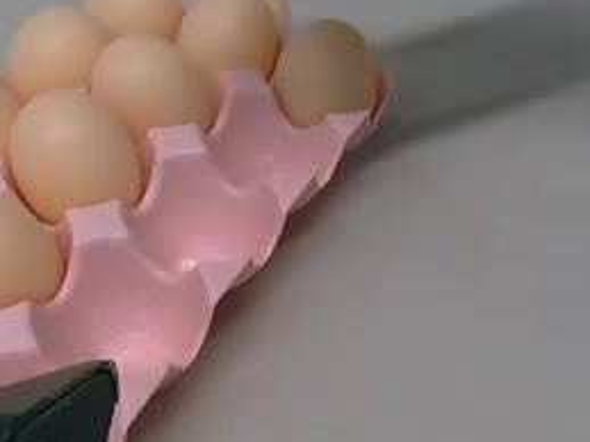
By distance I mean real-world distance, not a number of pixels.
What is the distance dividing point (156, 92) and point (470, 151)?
125 mm

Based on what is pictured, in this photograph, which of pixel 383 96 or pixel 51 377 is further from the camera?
pixel 383 96

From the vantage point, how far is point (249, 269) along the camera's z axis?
266 millimetres

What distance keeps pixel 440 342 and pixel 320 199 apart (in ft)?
0.261

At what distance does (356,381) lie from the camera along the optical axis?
0.882 feet

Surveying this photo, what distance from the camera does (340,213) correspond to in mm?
329

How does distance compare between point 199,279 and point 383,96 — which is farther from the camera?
point 383,96

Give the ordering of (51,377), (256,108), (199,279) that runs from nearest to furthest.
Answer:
(51,377) → (199,279) → (256,108)

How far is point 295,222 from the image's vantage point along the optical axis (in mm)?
325

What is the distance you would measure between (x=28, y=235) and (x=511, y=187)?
17.7 cm

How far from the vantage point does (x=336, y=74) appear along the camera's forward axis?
12.93 inches

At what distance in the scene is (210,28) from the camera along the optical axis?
0.344 m

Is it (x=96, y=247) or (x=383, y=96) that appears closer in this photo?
(x=96, y=247)

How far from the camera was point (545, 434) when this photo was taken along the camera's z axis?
25.4 centimetres

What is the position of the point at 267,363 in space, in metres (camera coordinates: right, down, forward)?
(-0.008, 0.044, 0.274)

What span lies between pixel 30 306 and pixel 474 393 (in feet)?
0.431

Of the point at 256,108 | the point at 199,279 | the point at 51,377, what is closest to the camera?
the point at 51,377

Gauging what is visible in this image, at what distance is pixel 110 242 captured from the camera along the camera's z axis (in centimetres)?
26.6

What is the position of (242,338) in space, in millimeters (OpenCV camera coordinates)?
(-17, 38, 283)

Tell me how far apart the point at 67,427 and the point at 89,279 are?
0.184 meters

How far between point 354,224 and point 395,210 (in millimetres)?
17

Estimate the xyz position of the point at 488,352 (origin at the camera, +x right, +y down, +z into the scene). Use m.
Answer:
(0.061, 0.042, 0.279)

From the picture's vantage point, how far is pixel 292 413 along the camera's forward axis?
0.852ft
